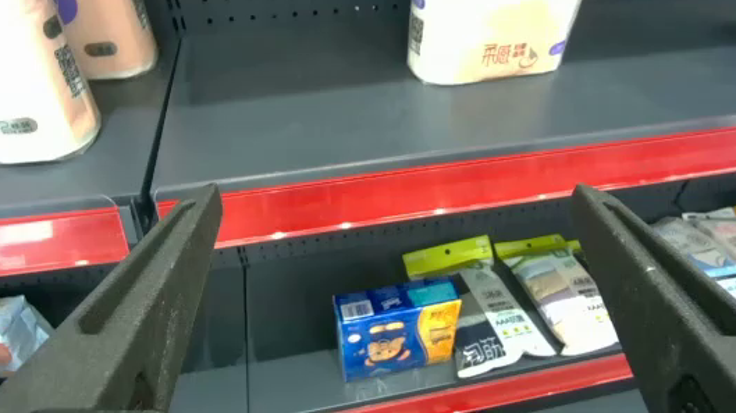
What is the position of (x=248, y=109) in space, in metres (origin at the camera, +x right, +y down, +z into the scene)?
(-0.109, -0.089, 0.413)

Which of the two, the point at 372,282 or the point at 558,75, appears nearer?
the point at 558,75

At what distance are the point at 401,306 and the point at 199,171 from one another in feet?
1.090

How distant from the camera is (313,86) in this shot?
444 mm

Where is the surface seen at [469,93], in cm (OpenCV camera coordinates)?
(9.7, -10.7, 43.0)

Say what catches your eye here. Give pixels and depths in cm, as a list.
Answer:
- tissue pack (490, 22): 40.5 cm

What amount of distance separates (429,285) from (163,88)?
396mm

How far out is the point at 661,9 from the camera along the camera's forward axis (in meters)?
0.603

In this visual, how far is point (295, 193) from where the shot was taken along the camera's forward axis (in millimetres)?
339

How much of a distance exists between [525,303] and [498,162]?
1.501 feet

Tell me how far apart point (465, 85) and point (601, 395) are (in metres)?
0.917

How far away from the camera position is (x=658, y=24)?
1.843 feet

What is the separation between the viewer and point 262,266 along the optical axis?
2.775 ft

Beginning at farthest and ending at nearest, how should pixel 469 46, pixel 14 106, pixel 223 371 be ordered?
pixel 223 371 > pixel 469 46 > pixel 14 106

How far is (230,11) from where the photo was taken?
542 mm

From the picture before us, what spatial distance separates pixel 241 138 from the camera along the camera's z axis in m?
0.376

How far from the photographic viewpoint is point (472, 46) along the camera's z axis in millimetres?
417

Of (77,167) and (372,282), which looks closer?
(77,167)
